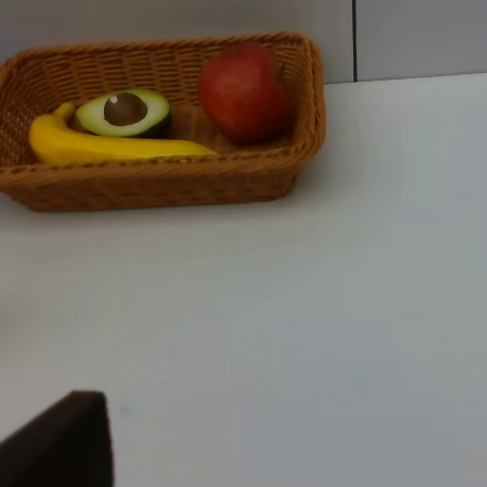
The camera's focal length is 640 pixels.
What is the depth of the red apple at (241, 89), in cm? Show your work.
True size ≈ 7.9 cm
Endpoints: (223, 51), (264, 138)
Apparent size = sqrt((264 - 223)^2 + (138 - 51)^2) = 96 px
Depth = focal length * true size / apparent size = 640 * 7.9 / 96 = 52.7 cm
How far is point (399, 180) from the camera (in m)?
0.556
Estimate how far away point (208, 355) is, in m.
0.439
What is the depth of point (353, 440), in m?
0.391
